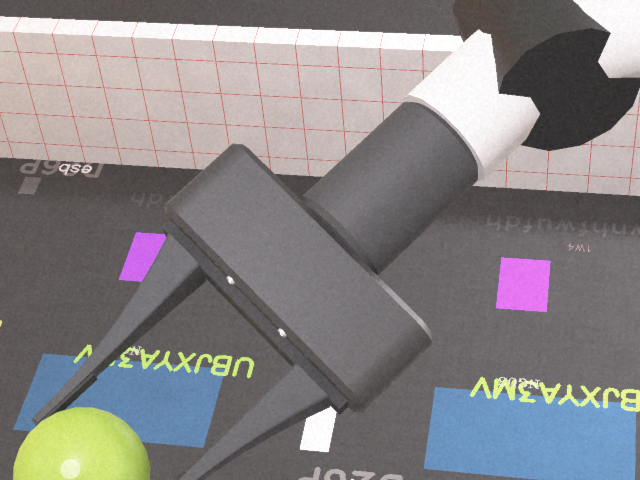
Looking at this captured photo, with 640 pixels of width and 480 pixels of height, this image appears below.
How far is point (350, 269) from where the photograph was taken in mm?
633

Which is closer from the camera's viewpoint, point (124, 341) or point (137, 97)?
point (124, 341)

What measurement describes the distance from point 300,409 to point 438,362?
1.463 feet

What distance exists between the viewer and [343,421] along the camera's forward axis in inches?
40.25

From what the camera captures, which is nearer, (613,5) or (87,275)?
(613,5)

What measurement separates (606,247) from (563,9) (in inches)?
20.21

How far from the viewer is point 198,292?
44.29 inches

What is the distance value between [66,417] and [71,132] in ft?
2.116

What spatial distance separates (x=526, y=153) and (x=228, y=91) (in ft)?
0.826

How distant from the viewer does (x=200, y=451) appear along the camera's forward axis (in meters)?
1.013

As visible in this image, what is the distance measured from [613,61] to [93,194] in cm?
66.6

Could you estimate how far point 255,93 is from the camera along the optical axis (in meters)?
1.157

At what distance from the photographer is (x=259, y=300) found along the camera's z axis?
2.071 ft

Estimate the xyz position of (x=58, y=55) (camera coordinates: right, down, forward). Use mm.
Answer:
(-218, -154, 1164)

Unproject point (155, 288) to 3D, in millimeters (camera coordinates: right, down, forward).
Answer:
(-75, 22, 638)

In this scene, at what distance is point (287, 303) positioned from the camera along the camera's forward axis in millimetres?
630

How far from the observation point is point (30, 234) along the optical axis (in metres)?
1.187

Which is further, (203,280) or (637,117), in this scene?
(637,117)

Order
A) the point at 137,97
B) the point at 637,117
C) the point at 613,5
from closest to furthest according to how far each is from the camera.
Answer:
1. the point at 613,5
2. the point at 637,117
3. the point at 137,97

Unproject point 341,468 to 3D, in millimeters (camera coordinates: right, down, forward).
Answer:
(15, 162, 993)

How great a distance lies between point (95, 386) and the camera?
1.063 meters

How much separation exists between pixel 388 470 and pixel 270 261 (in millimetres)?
392

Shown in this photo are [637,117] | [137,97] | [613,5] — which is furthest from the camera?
[137,97]
